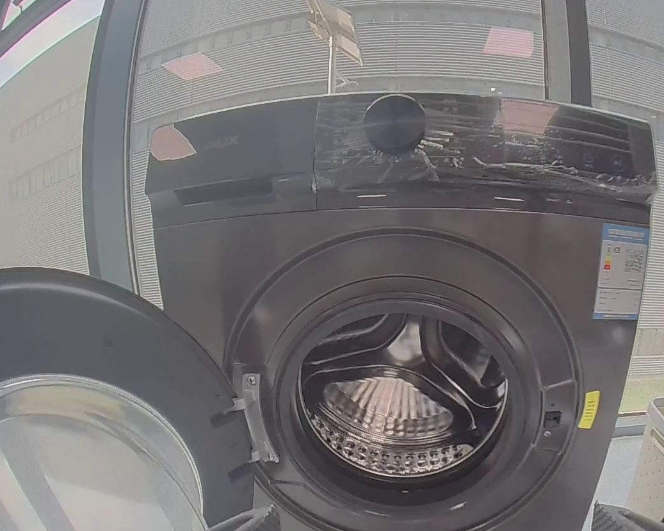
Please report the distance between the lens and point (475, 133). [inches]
Estimated at 12.1 in.
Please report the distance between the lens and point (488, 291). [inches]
Estimated at 12.9 in.
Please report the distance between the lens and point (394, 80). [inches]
Estimated at 38.2 in.
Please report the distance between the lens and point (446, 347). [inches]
Estimated at 24.2 in.
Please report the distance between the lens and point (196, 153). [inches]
Estimated at 15.0 in.
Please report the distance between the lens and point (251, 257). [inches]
Estimated at 15.0 in.
